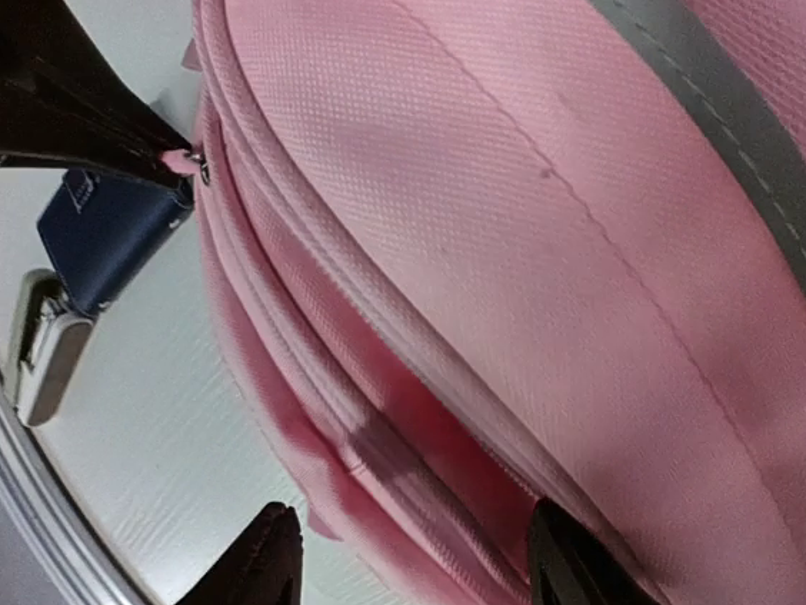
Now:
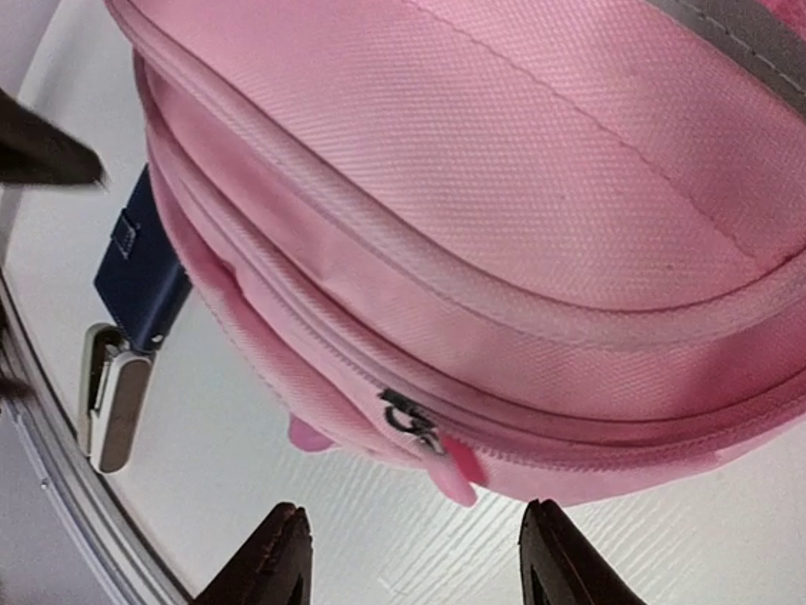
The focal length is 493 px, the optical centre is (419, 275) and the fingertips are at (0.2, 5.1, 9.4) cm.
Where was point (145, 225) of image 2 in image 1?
[105, 180]
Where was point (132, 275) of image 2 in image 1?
[83, 231]
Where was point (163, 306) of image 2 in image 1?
[116, 272]
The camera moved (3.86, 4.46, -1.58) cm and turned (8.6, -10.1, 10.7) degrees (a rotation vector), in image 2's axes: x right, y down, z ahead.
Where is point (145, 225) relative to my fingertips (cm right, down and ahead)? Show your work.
In image 1: (105, 180)
Lens distortion: large, but it mostly cancels out here
Without the rotation = (105, 180) rotated by (-8.6, 10.1, -10.7) degrees = (213, 306)
Parallax in y = 306 - 225 = 81 px
Pixels from centre = 306 - 275 = 31 px
Depth = (focal length * move down - pixels from centre * move ahead) / parallax = (493 * 4.46 - 31 * (-1.58)) / 81 = (2198.78 - (-48.98)) / 81 = 2247.76 / 81 = 27.8 cm
Right of the camera ~ -17.4 cm
Down from the camera ~ -3.2 cm
Offset = (right, down, depth) - fingertips = (-17.4, -3.2, 27.8) - (0.2, 5.1, 9.4) = (-17.6, -8.3, 18.4) cm
Between the fingers? no
